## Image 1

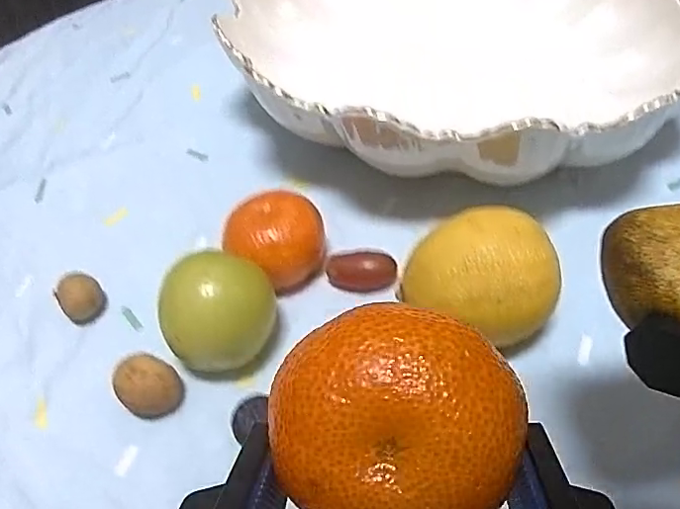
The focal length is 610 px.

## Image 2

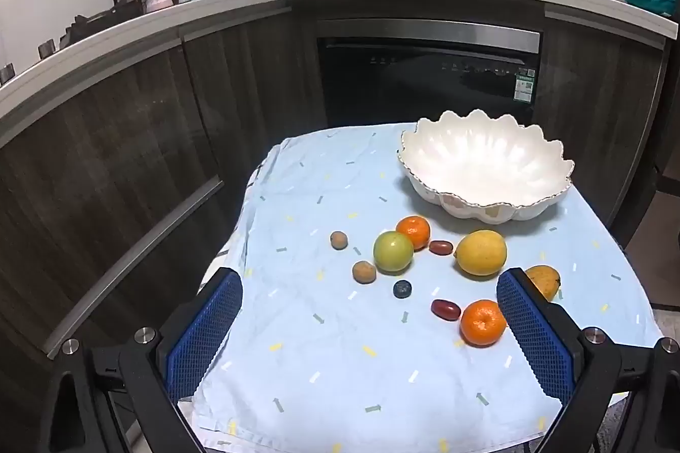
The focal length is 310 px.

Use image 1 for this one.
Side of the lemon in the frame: right.
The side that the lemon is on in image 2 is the right.
